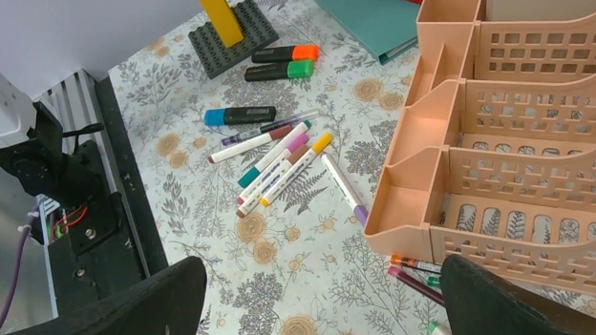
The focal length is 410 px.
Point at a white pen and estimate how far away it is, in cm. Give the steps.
Position in the image: (271, 194)
Edge pixels: (261, 203), (330, 134)
Apparent span = √((330 − 261)² + (203 − 134)²) = 98 px
Actual span ≈ 12.3 cm
Depth = focal length × actual span ÷ apparent span = 410 × 12.3 ÷ 98 = 51.5 cm
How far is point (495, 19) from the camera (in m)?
0.43
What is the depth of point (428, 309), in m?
0.40
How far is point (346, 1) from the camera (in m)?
0.63
